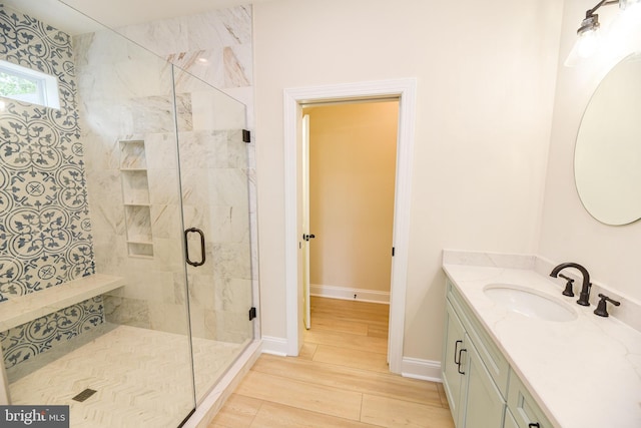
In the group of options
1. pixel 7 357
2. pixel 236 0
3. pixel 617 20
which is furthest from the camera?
pixel 236 0

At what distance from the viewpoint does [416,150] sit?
5.59 ft

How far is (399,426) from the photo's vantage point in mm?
1482

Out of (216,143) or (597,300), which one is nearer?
(597,300)

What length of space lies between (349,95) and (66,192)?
2097 mm

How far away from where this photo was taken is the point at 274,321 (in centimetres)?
211

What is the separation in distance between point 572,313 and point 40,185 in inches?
119

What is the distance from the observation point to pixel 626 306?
3.29 ft

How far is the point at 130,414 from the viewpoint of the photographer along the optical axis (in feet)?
4.81

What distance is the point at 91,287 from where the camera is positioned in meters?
1.80

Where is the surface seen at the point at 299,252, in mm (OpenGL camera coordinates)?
(-175, -324, -2049)

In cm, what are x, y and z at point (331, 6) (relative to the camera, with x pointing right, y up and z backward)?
(7, 147, -171)

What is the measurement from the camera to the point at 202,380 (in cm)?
170

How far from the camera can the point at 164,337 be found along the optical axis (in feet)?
6.41

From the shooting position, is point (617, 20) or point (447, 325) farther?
point (447, 325)

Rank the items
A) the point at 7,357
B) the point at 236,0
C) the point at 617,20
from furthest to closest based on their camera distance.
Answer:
the point at 236,0 → the point at 7,357 → the point at 617,20

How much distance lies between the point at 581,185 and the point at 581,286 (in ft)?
1.71

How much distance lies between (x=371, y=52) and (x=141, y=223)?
87.5 inches

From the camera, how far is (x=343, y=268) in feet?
10.3

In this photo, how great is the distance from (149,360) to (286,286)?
3.77 feet

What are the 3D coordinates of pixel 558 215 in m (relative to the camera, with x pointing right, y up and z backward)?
(1.42, -0.01, -1.44)

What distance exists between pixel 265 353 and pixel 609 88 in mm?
2777
